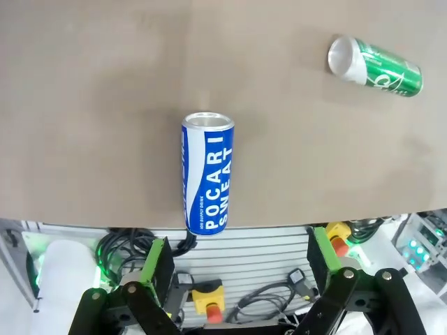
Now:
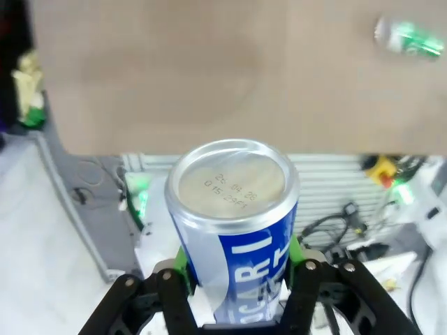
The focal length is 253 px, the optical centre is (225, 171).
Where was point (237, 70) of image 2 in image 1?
[112, 112]
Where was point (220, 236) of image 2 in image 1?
moved
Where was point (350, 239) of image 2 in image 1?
[298, 304]
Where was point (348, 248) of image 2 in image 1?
[296, 313]
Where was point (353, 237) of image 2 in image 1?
[301, 303]
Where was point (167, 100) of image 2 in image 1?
[28, 153]
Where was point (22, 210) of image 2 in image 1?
out of view
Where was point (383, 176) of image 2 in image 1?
[336, 239]
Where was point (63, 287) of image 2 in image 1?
out of view
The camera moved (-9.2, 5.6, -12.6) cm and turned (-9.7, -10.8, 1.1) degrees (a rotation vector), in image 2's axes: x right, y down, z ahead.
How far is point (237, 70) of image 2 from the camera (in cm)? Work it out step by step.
Same point in image 1: (112, 112)
Lens distortion: too large to triangulate
Estimated depth ≈ 37.0 cm
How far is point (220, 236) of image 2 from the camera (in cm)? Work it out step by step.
Same point in image 1: it moved, so can't triangulate
Estimated depth ≈ 8.2 cm
